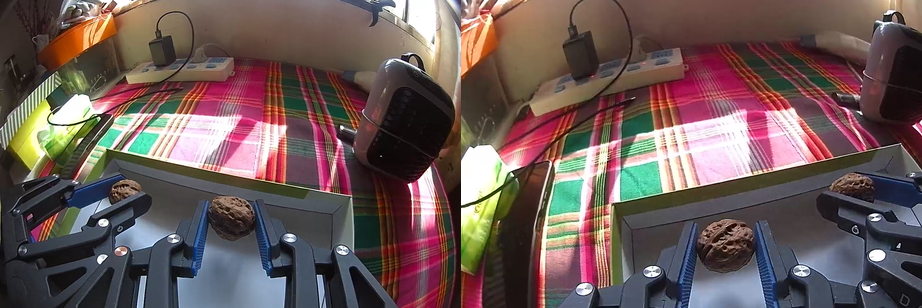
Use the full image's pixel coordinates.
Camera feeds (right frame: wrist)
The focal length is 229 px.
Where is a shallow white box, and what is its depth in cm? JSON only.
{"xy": [637, 217], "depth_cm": 14.1}
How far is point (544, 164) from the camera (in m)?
0.18
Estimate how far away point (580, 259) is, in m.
0.14
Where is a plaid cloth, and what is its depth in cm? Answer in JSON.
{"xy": [711, 125], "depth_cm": 22.9}
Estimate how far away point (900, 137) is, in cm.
22.8
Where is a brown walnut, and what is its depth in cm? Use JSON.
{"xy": [726, 246], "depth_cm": 10.1}
